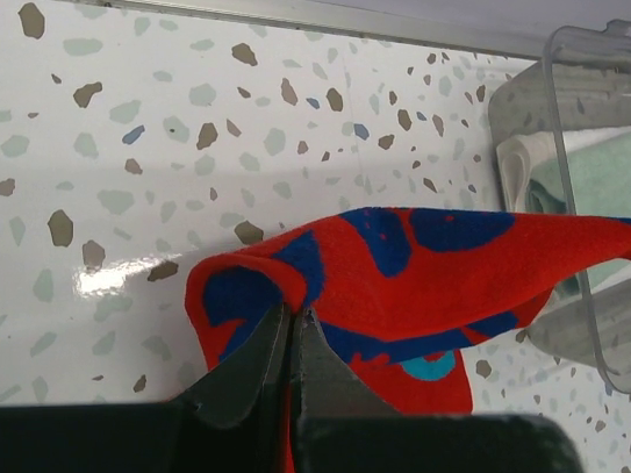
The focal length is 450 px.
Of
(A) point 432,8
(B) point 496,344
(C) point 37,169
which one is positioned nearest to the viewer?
(C) point 37,169

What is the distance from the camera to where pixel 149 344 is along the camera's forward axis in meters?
0.269

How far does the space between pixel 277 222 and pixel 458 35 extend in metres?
0.273

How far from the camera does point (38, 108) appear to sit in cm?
25.3

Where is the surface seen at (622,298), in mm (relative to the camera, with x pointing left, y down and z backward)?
(-303, 61, -441)

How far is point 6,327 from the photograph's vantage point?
9.22 inches

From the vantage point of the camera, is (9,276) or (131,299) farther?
(131,299)

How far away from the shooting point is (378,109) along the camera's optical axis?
37.7 centimetres

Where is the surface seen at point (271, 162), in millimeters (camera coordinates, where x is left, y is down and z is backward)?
(31, -53, -322)

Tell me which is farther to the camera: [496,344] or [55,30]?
[496,344]

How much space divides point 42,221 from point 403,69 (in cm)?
30.5

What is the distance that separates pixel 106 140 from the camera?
0.269 metres

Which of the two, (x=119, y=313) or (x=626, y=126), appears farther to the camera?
(x=626, y=126)

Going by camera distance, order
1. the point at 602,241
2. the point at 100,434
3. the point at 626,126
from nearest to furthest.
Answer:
the point at 100,434 → the point at 602,241 → the point at 626,126

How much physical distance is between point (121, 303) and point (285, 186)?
134mm

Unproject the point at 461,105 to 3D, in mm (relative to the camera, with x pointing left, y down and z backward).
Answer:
(-139, -125, -430)

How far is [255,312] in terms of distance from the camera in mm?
173

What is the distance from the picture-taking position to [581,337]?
373 mm

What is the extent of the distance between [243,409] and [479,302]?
0.171m

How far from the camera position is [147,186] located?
0.910 ft

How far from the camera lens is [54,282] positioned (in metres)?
0.247

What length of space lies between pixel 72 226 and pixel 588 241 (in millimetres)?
276

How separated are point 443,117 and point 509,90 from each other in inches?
2.63
